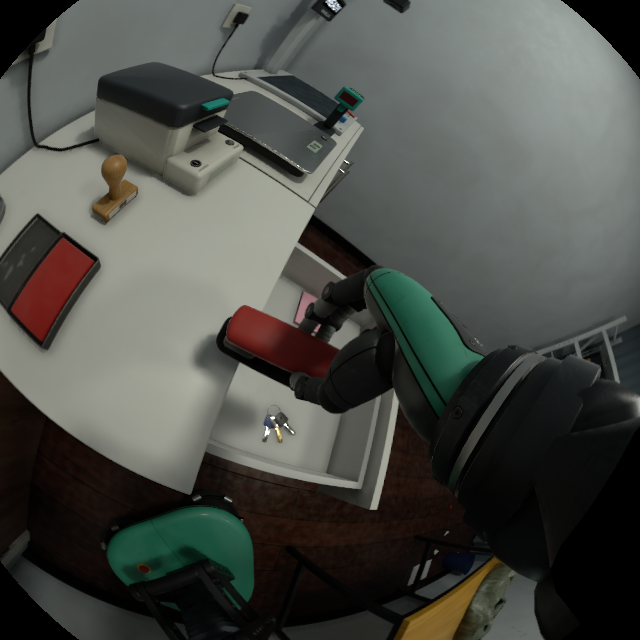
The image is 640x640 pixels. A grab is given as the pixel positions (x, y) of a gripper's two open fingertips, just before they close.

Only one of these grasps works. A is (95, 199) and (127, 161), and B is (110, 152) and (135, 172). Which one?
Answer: A

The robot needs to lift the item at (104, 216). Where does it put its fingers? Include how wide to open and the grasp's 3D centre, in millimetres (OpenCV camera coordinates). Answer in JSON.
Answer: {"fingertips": [[95, 175], [135, 181]], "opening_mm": 57, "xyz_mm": [-228, -158, 166]}

